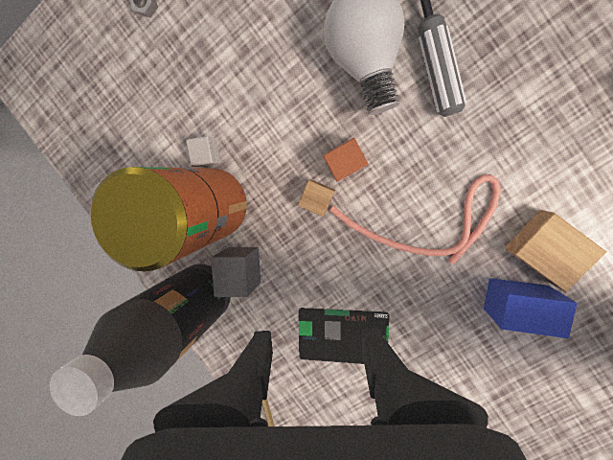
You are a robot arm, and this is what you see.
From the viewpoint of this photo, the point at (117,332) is 22.0cm away.
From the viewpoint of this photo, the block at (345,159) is 27.3cm away.
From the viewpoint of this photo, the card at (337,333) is 33.3cm away.
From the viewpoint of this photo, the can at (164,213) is 20.8cm away.
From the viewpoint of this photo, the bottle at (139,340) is 22.1cm away.
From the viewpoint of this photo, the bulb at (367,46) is 24.0cm away.
